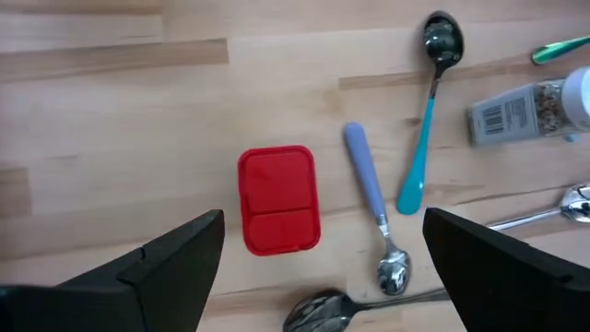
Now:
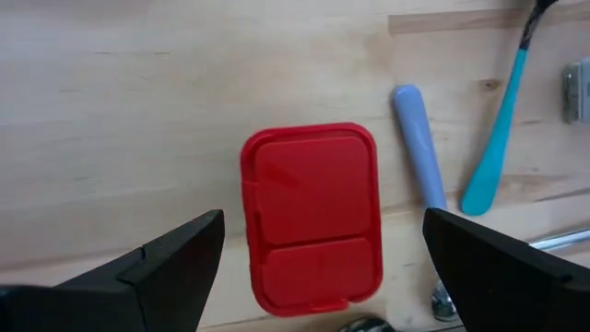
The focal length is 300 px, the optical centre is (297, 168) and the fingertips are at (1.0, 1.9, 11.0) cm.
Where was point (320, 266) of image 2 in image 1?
[282, 225]
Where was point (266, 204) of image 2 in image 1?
[252, 190]
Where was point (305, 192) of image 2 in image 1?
[273, 183]
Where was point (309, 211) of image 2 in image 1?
[275, 193]
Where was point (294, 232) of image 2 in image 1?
[267, 206]
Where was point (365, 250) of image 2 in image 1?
[308, 217]
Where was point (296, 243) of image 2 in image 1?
[268, 212]
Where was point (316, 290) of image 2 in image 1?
[280, 240]
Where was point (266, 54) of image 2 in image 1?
[258, 104]
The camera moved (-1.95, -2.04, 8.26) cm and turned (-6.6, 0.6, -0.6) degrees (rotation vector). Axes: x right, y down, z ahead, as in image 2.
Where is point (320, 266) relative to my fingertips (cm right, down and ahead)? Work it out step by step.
Match in image 1: (282, 225)
Lens distortion: small
Corrected for the turn = (282, 225) rotated by (6.6, -0.6, 0.6) degrees = (279, 190)
Disparity in y = 190 - 266 = -76 px
Pixels from centre = 190 - 168 = 22 px
Depth = (focal length × move down - pixels from centre × move ahead) / disparity = (300 × (-2.04) - 22 × 8.26) / (-76) = (-612 - 181.72) / (-76) = -793.72 / (-76) = 10.4 cm
Right of the camera = (x - centre x) × depth / focal length = (320 - 297) × 10.4 / 300 = 0.8 cm
Down from the camera = (y - centre y) × depth / focal length = (266 - 168) × 10.4 / 300 = 3.4 cm
Offset = (right, down, depth) - fingertips = (0.8, 3.4, 10.4) - (1.0, 1.9, 11.0) = (-0.2, 1.5, -0.6) cm
Between the fingers? maybe
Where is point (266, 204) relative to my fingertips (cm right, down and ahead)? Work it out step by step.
Match in image 1: (252, 190)
Lens distortion: small
Corrected for the turn = (252, 190) rotated by (6.6, -0.6, 0.6) degrees = (249, 155)
Disparity in y = 155 - 204 = -49 px
Pixels from centre = 155 - 168 = -13 px
Depth = (focal length × move down - pixels from centre × move ahead) / disparity = (300 × (-2.04) - (-13) × 8.26) / (-49) = (-612 - (-107.38)) / (-49) = -504.62 / (-49) = 10.3 cm
Right of the camera = (x - centre x) × depth / focal length = (266 - 297) × 10.3 / 300 = -1.1 cm
Down from the camera = (y - centre y) × depth / focal length = (204 - 168) × 10.3 / 300 = 1.2 cm
Offset = (right, down, depth) - fingertips = (-1.1, 1.2, 10.3) - (1.0, 1.9, 11.0) = (-2.1, -0.7, -0.7) cm
Between the fingers? maybe
